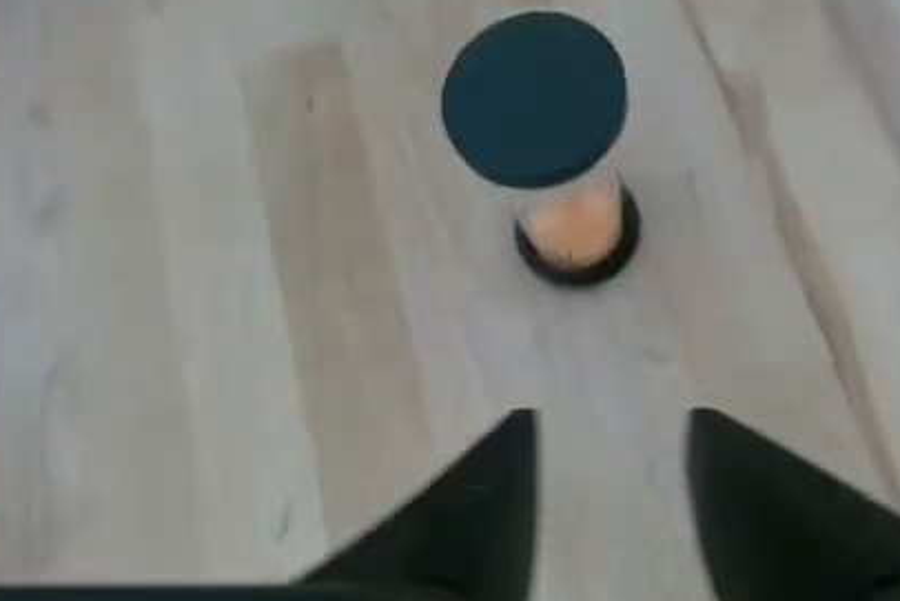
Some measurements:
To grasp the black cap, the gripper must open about 42mm.
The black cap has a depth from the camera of 163mm.
